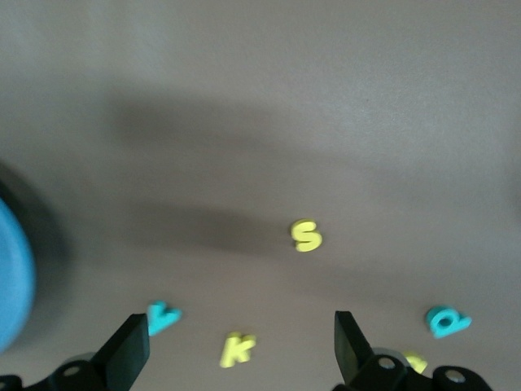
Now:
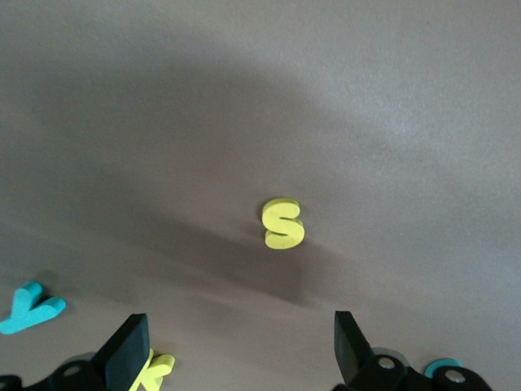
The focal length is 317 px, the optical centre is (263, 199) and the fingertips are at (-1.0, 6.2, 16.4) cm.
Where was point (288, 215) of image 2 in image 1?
[309, 229]
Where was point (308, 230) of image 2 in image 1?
[323, 236]
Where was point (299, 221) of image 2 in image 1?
[317, 231]
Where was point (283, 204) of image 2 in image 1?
[304, 223]
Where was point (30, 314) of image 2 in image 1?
[162, 320]
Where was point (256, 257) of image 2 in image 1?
[292, 259]
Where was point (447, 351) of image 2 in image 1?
[437, 301]
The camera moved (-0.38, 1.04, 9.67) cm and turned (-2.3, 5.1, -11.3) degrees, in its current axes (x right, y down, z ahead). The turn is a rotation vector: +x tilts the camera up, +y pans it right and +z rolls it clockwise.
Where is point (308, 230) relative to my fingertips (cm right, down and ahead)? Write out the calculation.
In image 1: (323, 236)
Lens distortion: small
Without the rotation = (323, 236) rotated by (2.3, -5.1, 11.3) degrees = (287, 231)
Disparity in x = 287 - 308 = -21 px
Pixels from centre = 287 - 263 = 24 px
Depth = (focal length × move right - pixels from centre × move ahead) / disparity = (317 × (-0.38) - 24 × 9.67) / (-21) = (-120.46 - 232.08) / (-21) = -352.54 / (-21) = 16.8 cm
Right of the camera = (x - centre x) × depth / focal length = (308 - 263) × 16.8 / 317 = 2.4 cm
Down from the camera = (y - centre y) × depth / focal length = (230 - 199) × 16.8 / 317 = 1.6 cm
Offset = (right, down, depth) - fingertips = (2.4, 1.6, 16.8) - (-1.0, 6.2, 16.4) = (3.4, -4.6, 0.4) cm
Between the fingers? no
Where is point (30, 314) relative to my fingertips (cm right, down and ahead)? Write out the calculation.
In image 1: (162, 320)
Lens distortion: small
Without the rotation = (162, 320) rotated by (2.3, -5.1, 11.3) degrees = (110, 284)
Disparity in x = 110 - 30 = 80 px
Pixels from centre = 110 - 263 = -153 px
Depth = (focal length × move right - pixels from centre × move ahead) / disparity = (317 × (-0.38) - (-153) × 9.67) / 80 = (-120.46 - (-1479.51)) / 80 = 1359.05 / 80 = 17.0 cm
Right of the camera ≈ -12.6 cm
Down from the camera ≈ 6.3 cm
Offset = (right, down, depth) - fingertips = (-12.6, 6.3, 17.0) - (-1.0, 6.2, 16.4) = (-11.6, 0.1, 0.6) cm
Between the fingers? no
